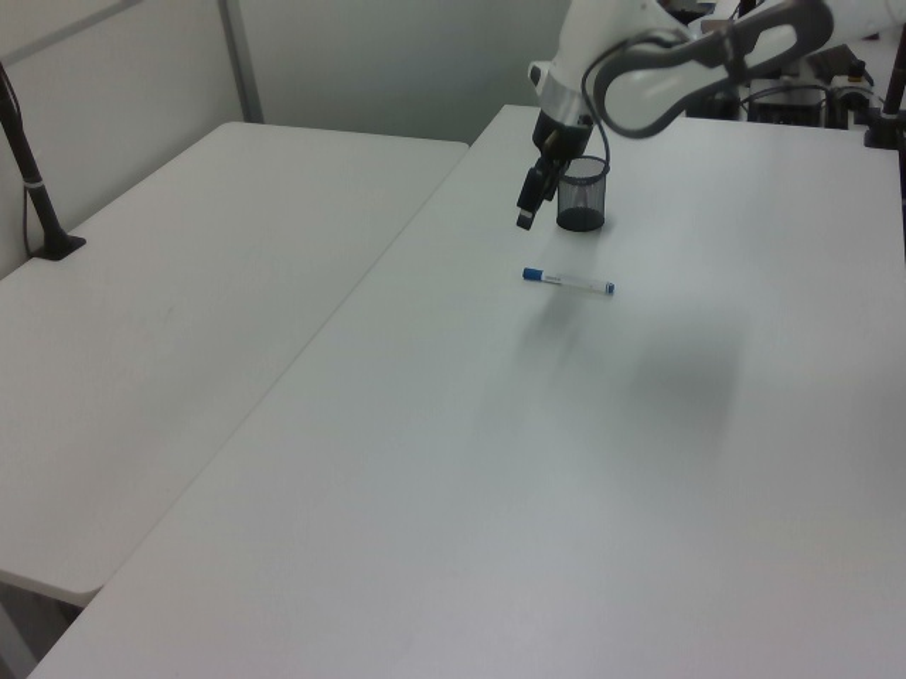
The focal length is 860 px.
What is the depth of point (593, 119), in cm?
110.9
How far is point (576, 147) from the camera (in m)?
1.142
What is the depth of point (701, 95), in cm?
94.3
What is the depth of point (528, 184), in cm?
115.2
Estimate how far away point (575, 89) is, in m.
1.080
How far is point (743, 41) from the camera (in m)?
0.900
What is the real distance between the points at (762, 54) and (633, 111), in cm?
14.3
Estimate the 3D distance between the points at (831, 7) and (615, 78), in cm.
22.6
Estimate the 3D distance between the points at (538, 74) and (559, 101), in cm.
7.3
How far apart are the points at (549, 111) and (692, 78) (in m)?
0.222
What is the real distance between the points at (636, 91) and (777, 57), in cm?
14.8
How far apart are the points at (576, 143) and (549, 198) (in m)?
0.154
